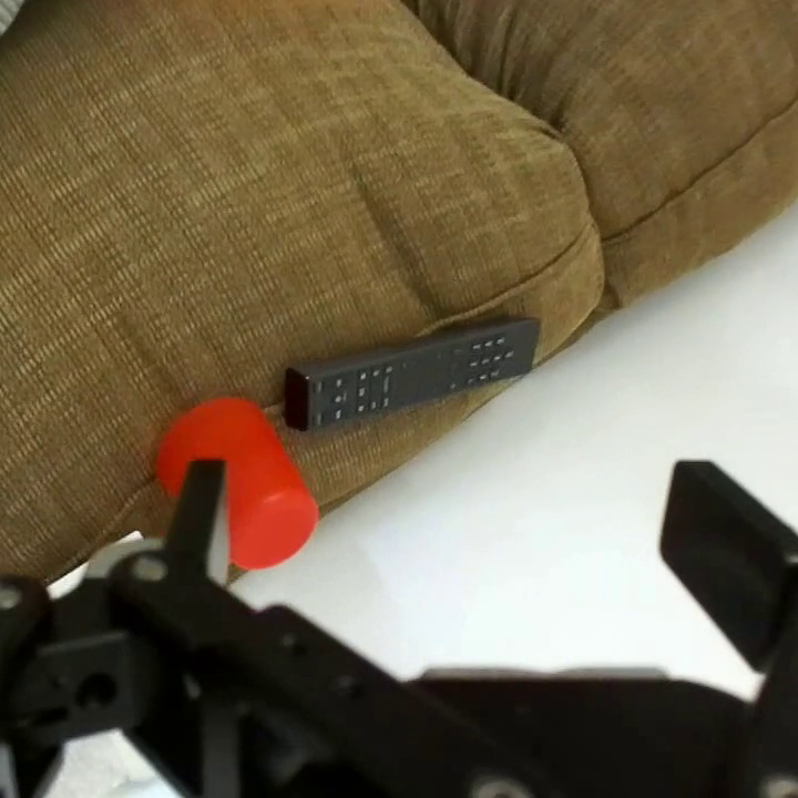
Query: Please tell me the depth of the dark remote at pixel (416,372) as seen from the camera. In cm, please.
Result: ~52.0 cm
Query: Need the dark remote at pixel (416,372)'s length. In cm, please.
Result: ~18.5 cm
